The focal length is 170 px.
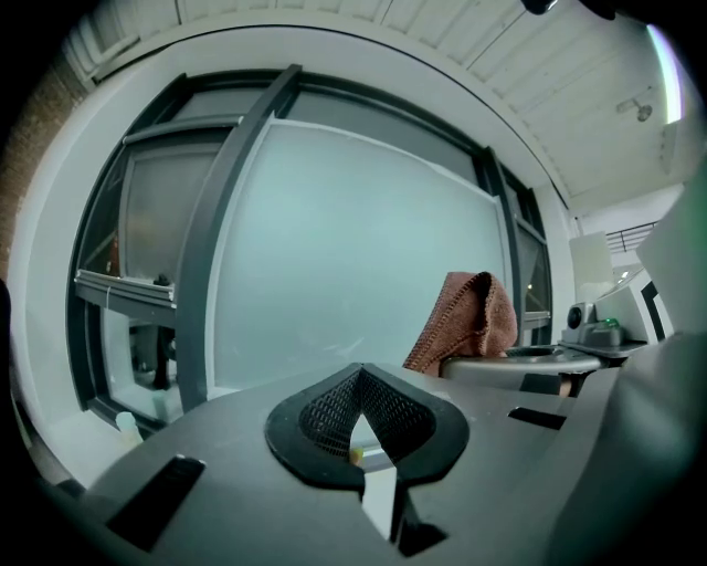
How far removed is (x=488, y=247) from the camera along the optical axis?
3.082 ft

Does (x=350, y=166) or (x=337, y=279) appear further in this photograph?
(x=350, y=166)

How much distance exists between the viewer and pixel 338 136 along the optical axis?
0.694 metres

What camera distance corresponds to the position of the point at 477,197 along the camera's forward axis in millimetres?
975

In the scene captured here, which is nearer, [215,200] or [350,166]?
[215,200]

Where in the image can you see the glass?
(344, 266)

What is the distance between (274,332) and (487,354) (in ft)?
1.954

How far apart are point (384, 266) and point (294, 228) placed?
1.285 ft

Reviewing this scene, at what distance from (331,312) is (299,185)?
0.533 m

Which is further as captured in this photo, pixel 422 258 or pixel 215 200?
pixel 422 258

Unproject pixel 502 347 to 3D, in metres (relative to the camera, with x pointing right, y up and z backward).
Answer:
(0.096, -0.043, -0.085)

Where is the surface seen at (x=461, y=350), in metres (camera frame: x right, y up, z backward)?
(0.068, -0.045, -0.094)

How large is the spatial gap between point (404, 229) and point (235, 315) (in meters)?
0.774

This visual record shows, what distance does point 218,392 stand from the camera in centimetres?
43.4

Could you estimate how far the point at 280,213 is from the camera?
22.87 inches

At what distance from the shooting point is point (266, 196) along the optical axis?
1.871ft

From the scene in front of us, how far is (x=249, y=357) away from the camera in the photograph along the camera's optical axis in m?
0.497

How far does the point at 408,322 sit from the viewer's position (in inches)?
27.18

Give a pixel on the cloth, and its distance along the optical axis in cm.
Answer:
[464,322], 9.7 cm
